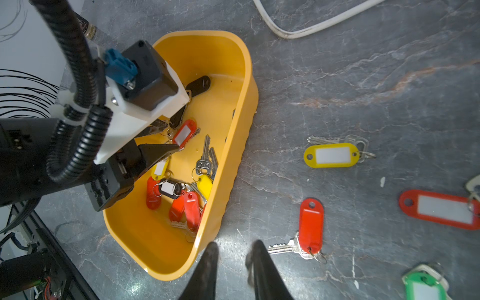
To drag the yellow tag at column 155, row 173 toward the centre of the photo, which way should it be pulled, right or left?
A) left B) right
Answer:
B) right
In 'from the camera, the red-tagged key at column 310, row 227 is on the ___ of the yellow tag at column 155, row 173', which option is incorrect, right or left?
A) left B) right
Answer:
A) left
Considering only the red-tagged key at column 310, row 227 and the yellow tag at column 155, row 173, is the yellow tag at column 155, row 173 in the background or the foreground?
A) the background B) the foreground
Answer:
A) the background
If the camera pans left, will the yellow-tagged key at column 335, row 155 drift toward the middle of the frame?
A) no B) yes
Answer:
A) no
